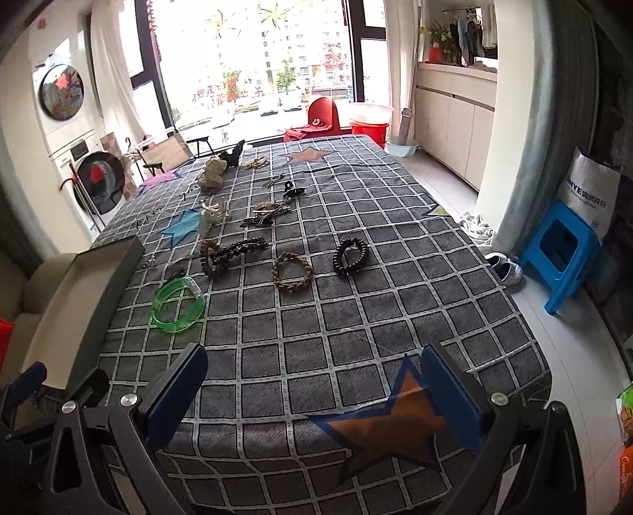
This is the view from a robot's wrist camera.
Prompt: What's the distance from my viewpoint to the spot at (164, 276)?
A) 19.6 cm
B) 32.4 cm
Response: B

Prompt: hey which is further back, the beads at (234, 251) or the spot at (464, 379)
A) the beads at (234, 251)
B) the spot at (464, 379)
Response: A

Prompt: the depth at the spot at (376, 312)?
A) 38.5 cm
B) 25.1 cm
Response: B

Prompt: i need the depth for the spot at (357, 457)
A) 14.8 cm
B) 2.0 cm
C) 7.7 cm
D) 3.9 cm
Response: A

Prompt: Does the spot at (229, 237) sit beyond the 80 cm mark from the camera?
A) Yes
B) No
Response: B

